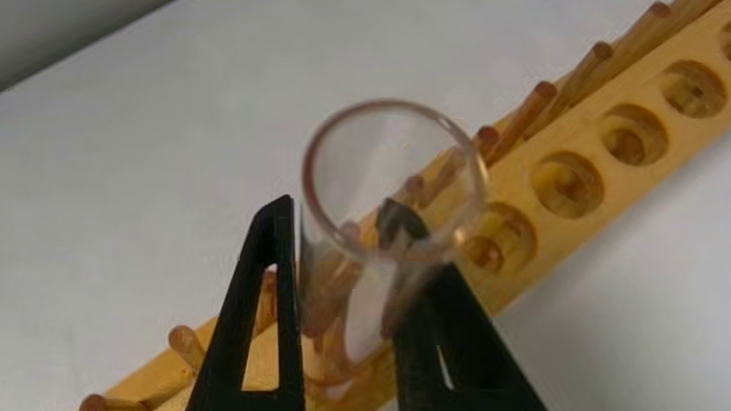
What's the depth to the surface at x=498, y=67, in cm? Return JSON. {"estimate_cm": 30.2}
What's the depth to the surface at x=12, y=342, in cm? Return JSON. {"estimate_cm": 21.4}
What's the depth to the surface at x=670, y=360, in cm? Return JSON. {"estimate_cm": 25.5}
